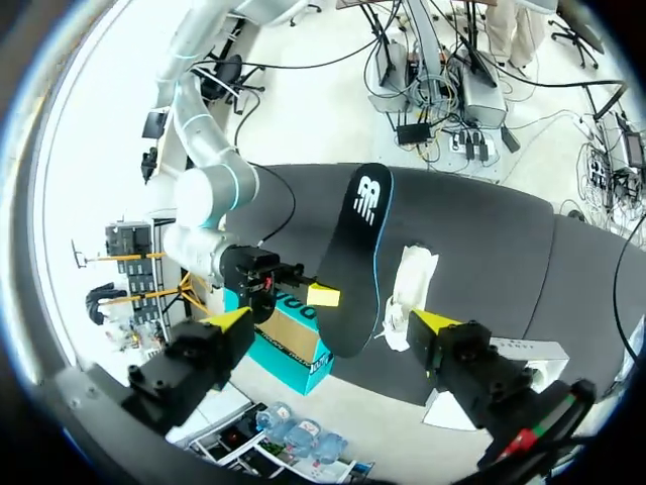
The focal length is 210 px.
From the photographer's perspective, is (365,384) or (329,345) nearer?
(329,345)

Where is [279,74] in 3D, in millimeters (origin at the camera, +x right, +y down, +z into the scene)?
(-509, -1714, 1706)

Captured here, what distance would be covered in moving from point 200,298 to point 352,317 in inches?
121.86

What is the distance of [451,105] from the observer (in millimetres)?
862

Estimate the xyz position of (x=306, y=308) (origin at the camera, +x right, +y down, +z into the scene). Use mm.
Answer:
(-60, 199, 574)

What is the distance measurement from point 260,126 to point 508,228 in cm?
211.8

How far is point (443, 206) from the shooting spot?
0.471m

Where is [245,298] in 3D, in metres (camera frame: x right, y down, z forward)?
(-0.109, 0.081, 0.261)

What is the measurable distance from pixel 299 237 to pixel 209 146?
0.414 m

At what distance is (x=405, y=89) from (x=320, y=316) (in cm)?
112.6

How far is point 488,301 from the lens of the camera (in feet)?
1.355

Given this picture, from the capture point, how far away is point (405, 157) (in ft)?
3.680

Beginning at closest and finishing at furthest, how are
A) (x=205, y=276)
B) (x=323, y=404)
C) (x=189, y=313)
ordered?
(x=205, y=276) → (x=323, y=404) → (x=189, y=313)

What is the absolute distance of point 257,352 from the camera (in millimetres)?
685

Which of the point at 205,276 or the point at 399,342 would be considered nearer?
the point at 205,276

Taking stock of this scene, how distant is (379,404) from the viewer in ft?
4.476

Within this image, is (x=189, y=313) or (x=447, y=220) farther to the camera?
(x=189, y=313)

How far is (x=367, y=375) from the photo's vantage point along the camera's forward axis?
58.7 cm

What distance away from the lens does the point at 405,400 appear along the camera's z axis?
51.9cm

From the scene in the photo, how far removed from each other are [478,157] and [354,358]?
1125 mm

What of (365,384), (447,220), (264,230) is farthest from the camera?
(264,230)

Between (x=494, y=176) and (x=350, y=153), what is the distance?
37.36 inches

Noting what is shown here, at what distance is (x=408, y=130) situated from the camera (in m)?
1.059
